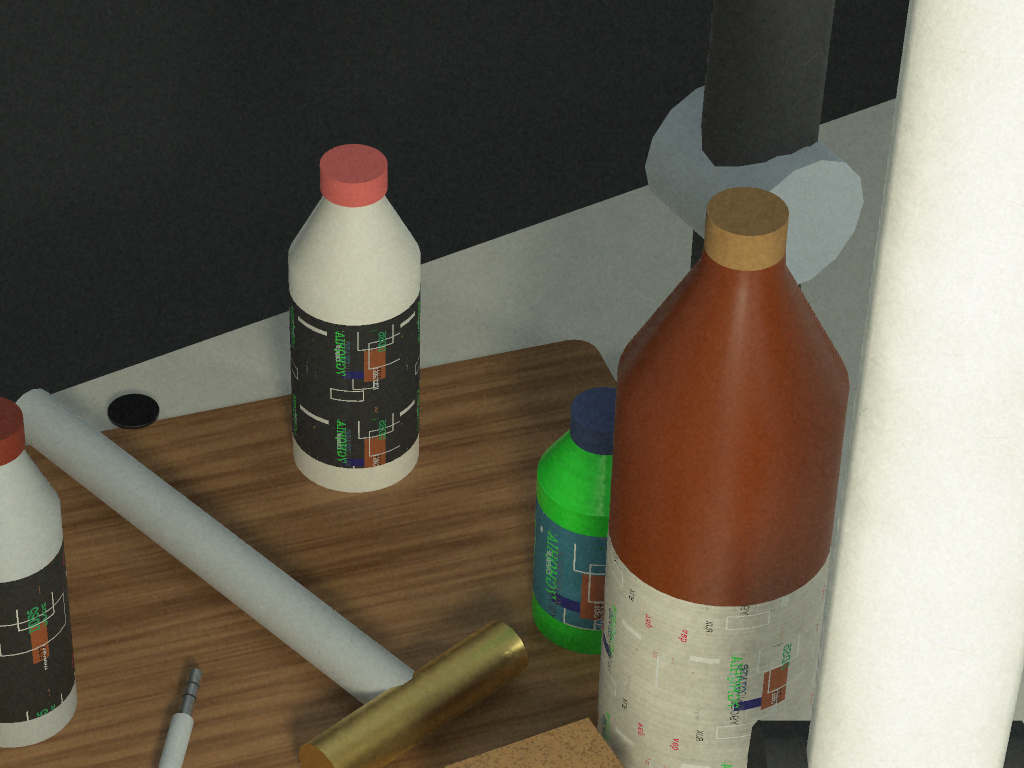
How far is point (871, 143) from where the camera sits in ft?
5.76

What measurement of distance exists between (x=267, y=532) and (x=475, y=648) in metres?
0.14

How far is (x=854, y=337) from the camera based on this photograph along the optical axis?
5.333 feet

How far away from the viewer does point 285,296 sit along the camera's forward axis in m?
2.06

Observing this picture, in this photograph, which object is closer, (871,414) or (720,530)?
(871,414)

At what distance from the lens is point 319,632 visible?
4.654 feet

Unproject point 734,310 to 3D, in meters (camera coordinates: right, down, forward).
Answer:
(0.081, -0.027, 1.187)

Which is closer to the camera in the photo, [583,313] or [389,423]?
[389,423]

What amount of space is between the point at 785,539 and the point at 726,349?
8.7 centimetres

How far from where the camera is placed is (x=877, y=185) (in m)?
1.73

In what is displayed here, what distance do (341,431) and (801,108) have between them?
0.27 m

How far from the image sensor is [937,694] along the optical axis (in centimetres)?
99.9

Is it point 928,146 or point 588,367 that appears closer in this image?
point 928,146

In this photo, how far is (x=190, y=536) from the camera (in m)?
1.47

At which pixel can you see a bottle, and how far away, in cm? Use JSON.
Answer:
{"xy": [354, 330], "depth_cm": 146.3}

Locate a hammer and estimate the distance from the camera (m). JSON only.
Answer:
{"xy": [285, 604], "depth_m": 1.431}

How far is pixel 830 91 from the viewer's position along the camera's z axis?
87.67 inches

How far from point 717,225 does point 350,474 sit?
0.39 metres

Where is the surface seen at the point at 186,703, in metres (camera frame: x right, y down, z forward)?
(-0.141, 0.138, 1.405)
